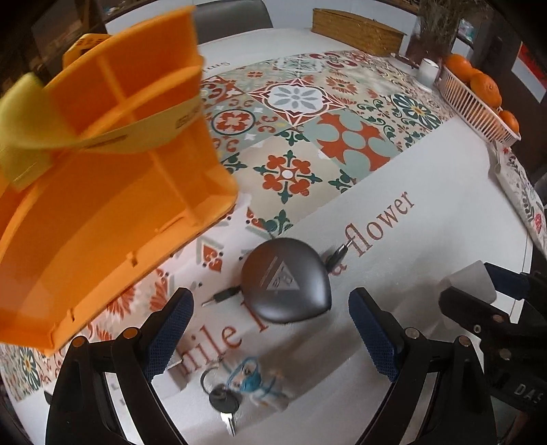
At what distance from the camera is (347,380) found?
11.6cm

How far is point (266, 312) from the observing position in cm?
11.6

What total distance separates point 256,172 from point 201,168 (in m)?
0.07

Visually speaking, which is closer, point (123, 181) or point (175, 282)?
point (123, 181)

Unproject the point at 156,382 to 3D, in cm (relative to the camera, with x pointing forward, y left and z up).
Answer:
(11.3, 8.8, -11.4)

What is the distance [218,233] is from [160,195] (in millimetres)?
57

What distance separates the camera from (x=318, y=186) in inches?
6.95

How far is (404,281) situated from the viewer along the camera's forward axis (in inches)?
5.63

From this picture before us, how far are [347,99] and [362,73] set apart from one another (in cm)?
14.0

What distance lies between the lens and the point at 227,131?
0.679 feet

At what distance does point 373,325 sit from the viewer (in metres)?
0.08

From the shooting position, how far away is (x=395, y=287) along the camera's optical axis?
14.1 cm

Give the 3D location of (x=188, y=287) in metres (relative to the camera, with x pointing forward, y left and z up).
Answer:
(0.144, 0.061, -0.040)

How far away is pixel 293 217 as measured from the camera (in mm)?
165

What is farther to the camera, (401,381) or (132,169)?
(132,169)

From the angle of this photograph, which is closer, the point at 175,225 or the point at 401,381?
the point at 401,381

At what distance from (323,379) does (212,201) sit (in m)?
0.15
